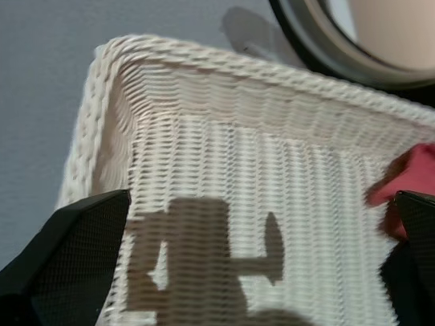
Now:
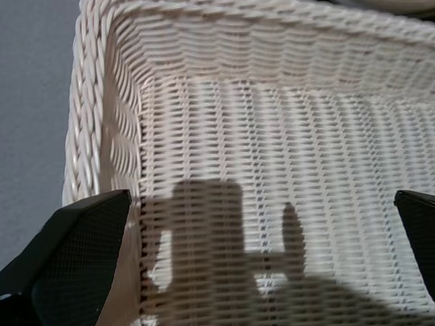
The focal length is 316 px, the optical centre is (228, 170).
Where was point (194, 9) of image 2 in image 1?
[191, 63]
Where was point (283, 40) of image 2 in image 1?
[265, 96]
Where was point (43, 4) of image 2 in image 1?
[67, 14]
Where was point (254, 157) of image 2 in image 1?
[228, 192]
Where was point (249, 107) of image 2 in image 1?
[230, 147]
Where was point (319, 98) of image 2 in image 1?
[294, 146]
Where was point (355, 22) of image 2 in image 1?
[328, 90]
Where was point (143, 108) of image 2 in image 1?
[137, 137]
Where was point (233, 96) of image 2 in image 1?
[217, 136]
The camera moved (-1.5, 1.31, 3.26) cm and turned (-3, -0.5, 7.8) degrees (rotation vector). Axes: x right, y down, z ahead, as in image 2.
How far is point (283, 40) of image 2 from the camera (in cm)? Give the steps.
Match in image 1: (265, 96)
Lens distortion: small
Without the rotation = (265, 96) rotated by (3, 0.5, -7.8) degrees = (257, 74)
Shift in y = 74 - 40 = 34 px
Pixels from centre = 74 - 170 = -96 px
Depth = (focal length * move down - pixels from centre * move ahead) / shift = (316 * 1.31 - (-96) * 3.26) / 34 = (413.96 - (-312.96)) / 34 = 726.92 / 34 = 21.4 cm
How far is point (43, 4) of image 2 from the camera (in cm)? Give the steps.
Match in image 1: (67, 14)
Lens distortion: small
Without the rotation = (67, 14) rotated by (3, 0.5, -7.8) degrees = (45, 18)
Shift in y = 18 - 4 = 14 px
Pixels from centre = 18 - 170 = -152 px
Depth = (focal length * move down - pixels from centre * move ahead) / shift = (316 * 1.31 - (-152) * 3.26) / 14 = (413.96 - (-495.52)) / 14 = 909.48 / 14 = 65.0 cm
